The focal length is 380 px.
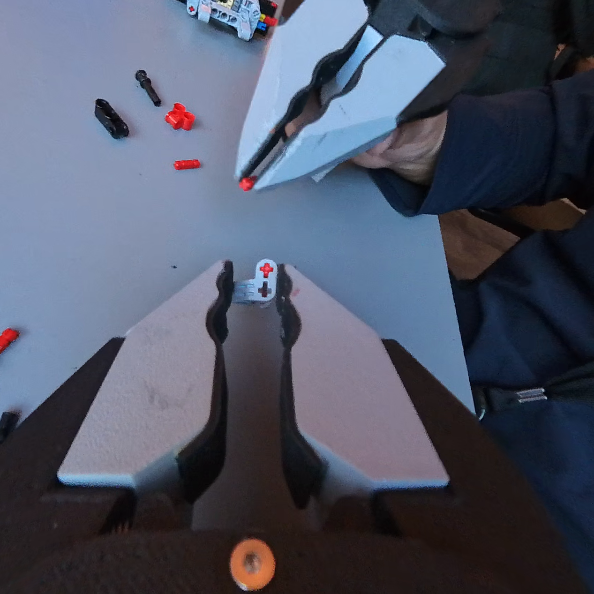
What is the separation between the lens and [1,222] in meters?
0.148

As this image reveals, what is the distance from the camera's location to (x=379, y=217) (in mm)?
290

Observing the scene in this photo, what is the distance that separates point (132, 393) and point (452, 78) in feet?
0.582

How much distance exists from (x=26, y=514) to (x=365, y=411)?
6.1cm

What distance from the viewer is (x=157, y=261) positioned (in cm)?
17.8

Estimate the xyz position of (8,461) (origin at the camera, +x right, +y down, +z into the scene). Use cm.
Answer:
(-5.1, 2.9, 6.1)

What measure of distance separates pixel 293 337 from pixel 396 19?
0.161 metres

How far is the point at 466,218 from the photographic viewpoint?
1.879m

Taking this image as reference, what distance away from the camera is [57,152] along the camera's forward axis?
0.178m

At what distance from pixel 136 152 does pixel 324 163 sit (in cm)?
11.9

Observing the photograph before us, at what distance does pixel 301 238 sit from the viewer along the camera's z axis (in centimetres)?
23.8

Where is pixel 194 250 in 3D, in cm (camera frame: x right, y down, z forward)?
(-5.5, -2.4, 19.3)

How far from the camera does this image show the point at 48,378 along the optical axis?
0.431 feet

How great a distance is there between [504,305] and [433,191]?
0.106m

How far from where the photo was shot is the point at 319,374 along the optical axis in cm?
8.5

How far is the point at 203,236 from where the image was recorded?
0.200m

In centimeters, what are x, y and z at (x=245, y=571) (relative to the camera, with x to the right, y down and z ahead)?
(-0.8, 3.8, 5.1)
